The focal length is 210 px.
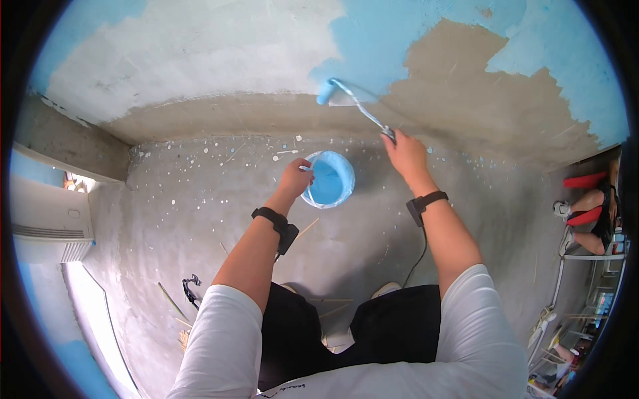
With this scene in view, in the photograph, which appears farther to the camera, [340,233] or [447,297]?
[340,233]

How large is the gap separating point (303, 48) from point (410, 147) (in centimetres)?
31.7

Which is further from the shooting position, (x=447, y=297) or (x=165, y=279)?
(x=165, y=279)

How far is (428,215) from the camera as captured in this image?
386 mm

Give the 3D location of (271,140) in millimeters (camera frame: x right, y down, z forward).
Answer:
(-202, -194, 785)

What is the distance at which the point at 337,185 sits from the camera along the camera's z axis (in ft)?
2.39

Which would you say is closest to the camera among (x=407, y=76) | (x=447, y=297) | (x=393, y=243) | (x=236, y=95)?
(x=447, y=297)

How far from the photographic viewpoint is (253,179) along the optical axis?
76.6 cm

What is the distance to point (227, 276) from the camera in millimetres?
260

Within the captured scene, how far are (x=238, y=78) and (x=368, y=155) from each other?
541 millimetres

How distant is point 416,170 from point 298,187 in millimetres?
270

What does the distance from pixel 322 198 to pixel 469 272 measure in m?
0.54

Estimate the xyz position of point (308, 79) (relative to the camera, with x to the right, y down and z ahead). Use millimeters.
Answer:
(-33, -258, 435)

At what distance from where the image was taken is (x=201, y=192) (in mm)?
752

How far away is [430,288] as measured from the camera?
410 millimetres

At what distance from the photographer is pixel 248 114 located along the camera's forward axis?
2.017ft

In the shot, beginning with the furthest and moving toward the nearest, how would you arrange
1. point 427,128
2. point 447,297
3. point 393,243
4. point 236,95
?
point 393,243 > point 427,128 > point 236,95 > point 447,297

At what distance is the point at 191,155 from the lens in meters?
0.78

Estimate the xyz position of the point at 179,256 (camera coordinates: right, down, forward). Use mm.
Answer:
(-629, 296, 709)

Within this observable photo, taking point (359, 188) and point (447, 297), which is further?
point (359, 188)

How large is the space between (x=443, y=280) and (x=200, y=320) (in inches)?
15.80

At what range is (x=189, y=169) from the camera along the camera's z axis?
76.0cm

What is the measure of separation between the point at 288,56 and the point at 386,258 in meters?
0.71
